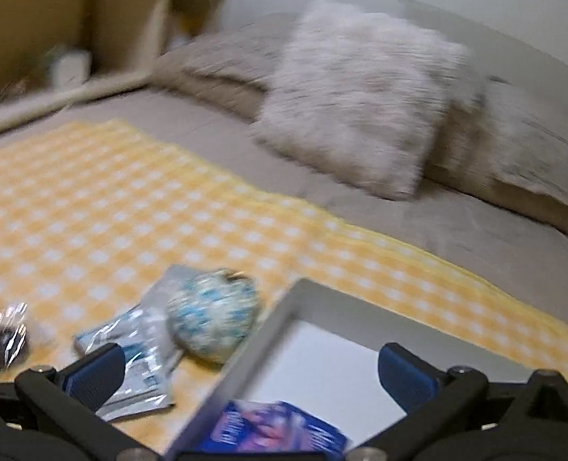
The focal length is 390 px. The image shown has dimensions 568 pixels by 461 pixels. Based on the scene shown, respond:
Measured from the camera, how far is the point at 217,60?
0.87 metres

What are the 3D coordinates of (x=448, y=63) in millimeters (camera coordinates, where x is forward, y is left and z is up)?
(671, -324, 327)

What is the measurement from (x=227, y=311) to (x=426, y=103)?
1.836 feet

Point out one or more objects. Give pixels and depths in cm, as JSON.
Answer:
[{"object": "blue packet", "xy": [273, 429], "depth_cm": 22.4}]

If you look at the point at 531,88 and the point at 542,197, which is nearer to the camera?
the point at 542,197

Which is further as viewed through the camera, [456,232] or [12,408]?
[456,232]

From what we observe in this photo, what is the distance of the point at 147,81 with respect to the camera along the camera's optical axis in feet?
3.11

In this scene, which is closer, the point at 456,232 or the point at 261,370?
the point at 261,370

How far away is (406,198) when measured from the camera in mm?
708

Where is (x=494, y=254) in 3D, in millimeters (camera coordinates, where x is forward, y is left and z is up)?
(615, -368, -38)

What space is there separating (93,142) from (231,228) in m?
0.32

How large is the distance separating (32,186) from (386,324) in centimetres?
48.9

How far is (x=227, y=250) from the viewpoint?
0.48 metres

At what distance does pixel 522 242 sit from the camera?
68.8 centimetres

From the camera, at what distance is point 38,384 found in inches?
2.70

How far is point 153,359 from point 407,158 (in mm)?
573

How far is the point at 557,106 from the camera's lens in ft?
3.12

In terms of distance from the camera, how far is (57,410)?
6.2 centimetres
